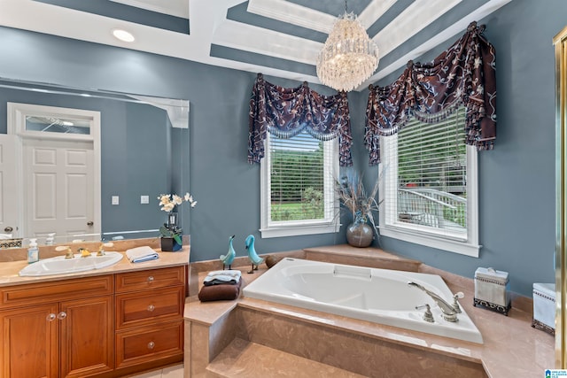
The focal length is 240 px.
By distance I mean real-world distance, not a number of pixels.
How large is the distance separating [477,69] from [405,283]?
1759mm

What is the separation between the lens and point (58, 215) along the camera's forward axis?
2.03m

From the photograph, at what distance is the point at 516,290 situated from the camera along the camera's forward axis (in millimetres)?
1650

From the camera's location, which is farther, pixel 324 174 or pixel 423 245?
pixel 324 174

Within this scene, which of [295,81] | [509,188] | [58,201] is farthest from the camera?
[295,81]

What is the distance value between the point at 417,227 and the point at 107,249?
301cm

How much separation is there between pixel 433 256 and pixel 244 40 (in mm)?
2848

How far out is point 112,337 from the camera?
1.75m

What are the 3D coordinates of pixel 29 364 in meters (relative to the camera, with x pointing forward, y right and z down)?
(1.56, -1.68, 1.16)

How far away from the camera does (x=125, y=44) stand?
2170 millimetres

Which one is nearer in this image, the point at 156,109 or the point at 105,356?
the point at 105,356

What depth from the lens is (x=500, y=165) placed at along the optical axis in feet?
5.67

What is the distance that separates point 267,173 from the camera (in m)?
2.76

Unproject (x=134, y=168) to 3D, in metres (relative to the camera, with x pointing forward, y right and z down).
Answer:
(2.28, -1.44, -0.20)

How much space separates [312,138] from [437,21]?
62.1 inches

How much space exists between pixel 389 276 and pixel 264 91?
2245mm

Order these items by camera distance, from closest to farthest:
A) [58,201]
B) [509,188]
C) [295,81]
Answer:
1. [509,188]
2. [58,201]
3. [295,81]

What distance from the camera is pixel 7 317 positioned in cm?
152

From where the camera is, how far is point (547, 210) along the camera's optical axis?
1.48m

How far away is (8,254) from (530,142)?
3939 millimetres

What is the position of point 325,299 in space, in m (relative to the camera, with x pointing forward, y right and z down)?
(2.29, 0.41, 1.08)

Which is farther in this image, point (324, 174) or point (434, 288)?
point (324, 174)

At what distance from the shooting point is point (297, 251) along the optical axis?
112 inches
